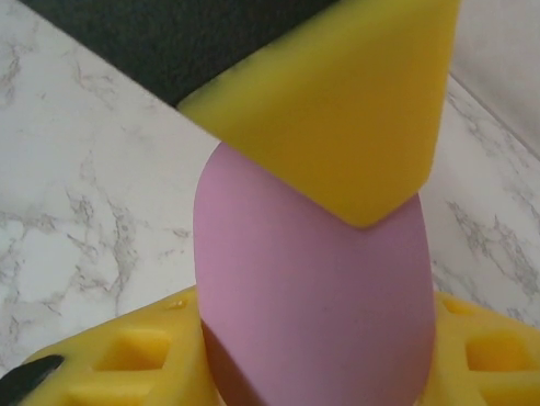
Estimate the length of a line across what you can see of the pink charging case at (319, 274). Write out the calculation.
True size: about 4.0 cm
Edge pixels: (196, 274), (431, 274)
Size in the image = 431 - 196 = 235 px
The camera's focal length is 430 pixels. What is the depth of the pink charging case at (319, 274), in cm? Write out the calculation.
Depth = focal length * true size / size in the image = 430 * 4.0 / 235 = 7.3 cm
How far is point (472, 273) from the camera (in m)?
0.408
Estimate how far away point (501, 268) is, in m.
0.420
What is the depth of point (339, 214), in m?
0.070
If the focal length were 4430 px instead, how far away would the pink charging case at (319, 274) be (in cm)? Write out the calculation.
Depth = focal length * true size / size in the image = 4430 * 4.0 / 235 = 75.4 cm
